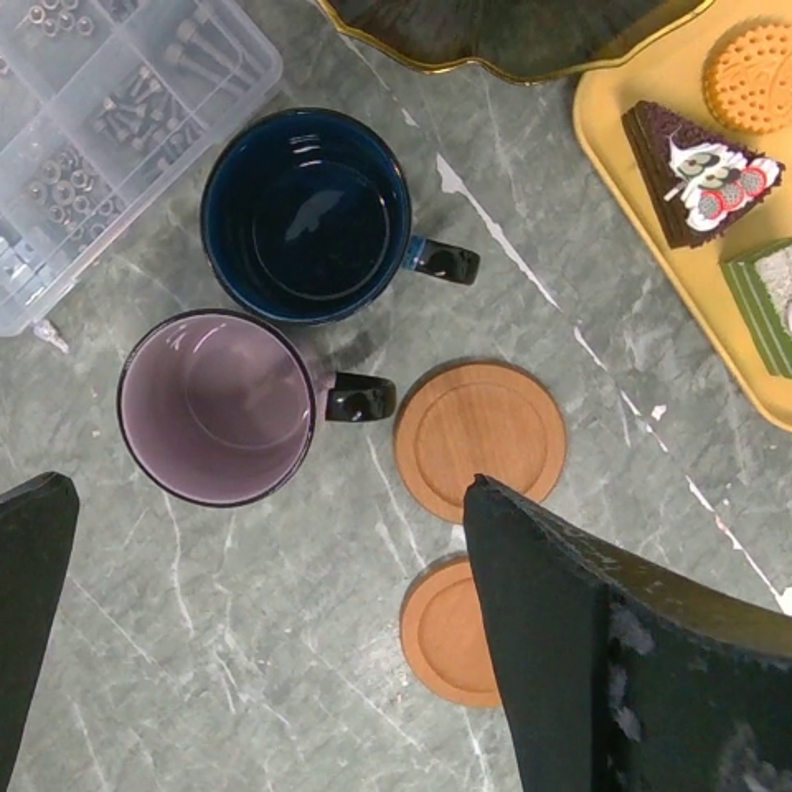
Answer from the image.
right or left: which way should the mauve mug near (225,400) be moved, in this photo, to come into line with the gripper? Right.
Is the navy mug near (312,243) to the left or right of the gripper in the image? Right.
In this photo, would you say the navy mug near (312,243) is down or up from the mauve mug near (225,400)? Up.
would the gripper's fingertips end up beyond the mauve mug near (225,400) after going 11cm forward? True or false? False.
